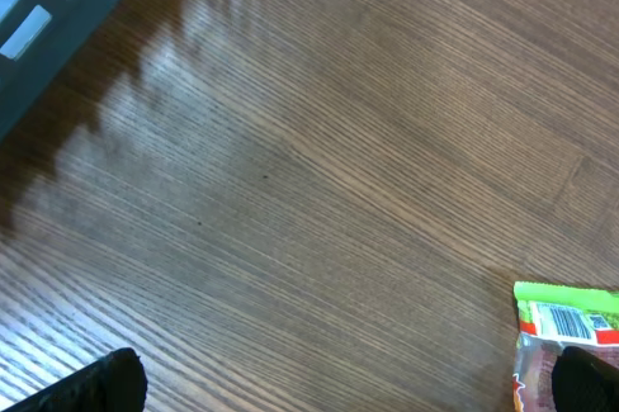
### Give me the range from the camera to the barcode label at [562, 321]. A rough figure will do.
255 mm

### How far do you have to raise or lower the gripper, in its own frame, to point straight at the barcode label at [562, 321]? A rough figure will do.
down: 94 mm

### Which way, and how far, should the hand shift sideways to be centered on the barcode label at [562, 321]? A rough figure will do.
right: 132 mm

